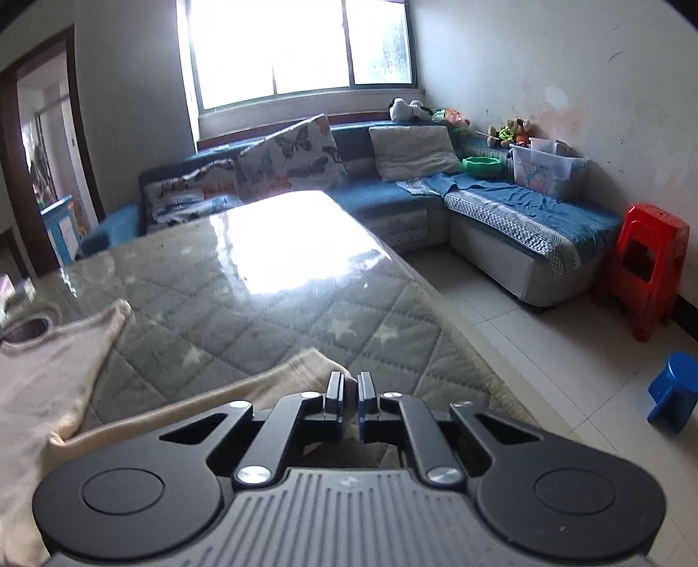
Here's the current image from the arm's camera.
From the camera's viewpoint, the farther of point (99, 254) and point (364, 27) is point (364, 27).
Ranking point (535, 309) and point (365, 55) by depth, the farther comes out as point (365, 55).
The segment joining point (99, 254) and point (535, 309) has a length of 1.58 metres.
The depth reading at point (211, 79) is 2.11 metres.
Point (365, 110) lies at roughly 2.55 metres from the camera.
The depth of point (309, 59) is 2.28 metres.
